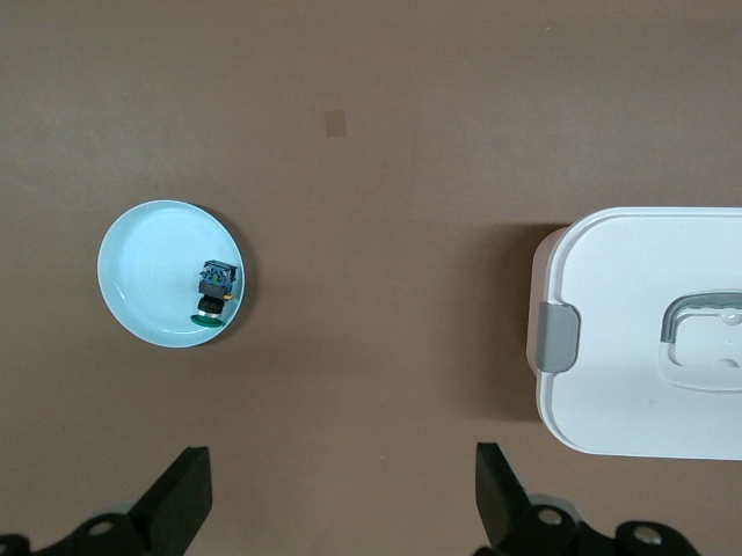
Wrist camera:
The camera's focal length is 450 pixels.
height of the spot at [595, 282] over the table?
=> 0.155 m
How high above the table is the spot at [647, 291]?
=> 0.155 m
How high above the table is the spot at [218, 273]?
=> 0.028 m
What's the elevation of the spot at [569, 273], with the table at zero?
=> 0.155 m
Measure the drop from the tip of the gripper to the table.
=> 0.404 m
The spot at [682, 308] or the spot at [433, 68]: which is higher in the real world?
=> the spot at [682, 308]
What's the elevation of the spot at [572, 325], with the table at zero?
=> 0.157 m
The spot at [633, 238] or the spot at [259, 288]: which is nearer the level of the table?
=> the spot at [259, 288]
